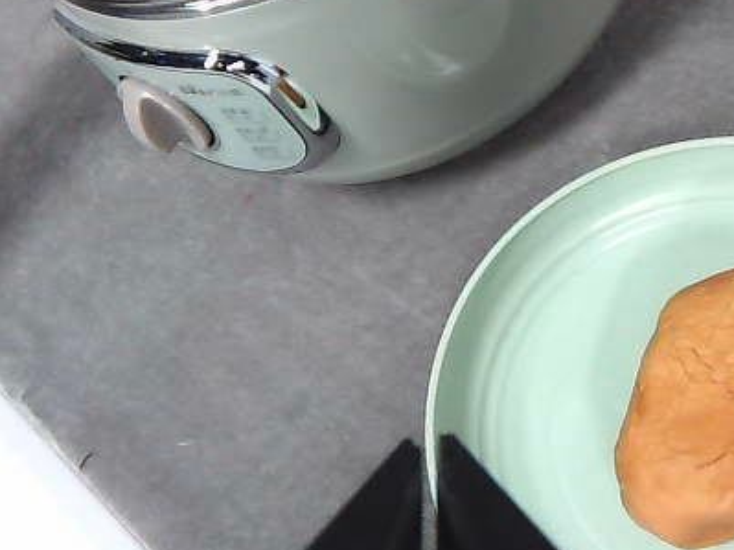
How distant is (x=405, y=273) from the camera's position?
35.5cm

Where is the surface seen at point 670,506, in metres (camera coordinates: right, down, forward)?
(0.087, 0.066, 0.234)

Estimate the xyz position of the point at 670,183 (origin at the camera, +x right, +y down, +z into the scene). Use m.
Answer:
(0.113, -0.034, 0.303)

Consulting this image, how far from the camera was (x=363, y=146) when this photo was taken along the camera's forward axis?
12.65 inches

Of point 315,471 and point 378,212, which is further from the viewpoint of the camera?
point 378,212

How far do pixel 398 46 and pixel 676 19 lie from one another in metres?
0.14

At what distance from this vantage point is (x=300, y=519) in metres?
0.33

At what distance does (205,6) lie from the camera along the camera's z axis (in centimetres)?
26.7

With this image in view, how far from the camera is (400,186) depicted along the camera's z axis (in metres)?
0.37

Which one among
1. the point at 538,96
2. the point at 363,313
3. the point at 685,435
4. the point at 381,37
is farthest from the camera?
the point at 363,313

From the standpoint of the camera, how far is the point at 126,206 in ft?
1.43

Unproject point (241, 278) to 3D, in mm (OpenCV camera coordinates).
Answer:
(-58, 2, 389)

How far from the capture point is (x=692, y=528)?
0.23 m

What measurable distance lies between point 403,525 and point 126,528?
298 mm

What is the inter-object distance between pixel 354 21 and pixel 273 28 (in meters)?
0.03

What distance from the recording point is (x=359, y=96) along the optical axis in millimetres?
296

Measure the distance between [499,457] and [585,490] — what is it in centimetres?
3.3

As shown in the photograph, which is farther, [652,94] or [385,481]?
[652,94]

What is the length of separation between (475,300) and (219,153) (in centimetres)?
11.8

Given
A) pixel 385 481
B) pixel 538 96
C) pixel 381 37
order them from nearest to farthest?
pixel 385 481 < pixel 381 37 < pixel 538 96

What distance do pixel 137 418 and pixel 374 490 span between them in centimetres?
29.9

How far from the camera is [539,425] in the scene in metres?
0.30

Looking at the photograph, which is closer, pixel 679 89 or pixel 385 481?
pixel 385 481
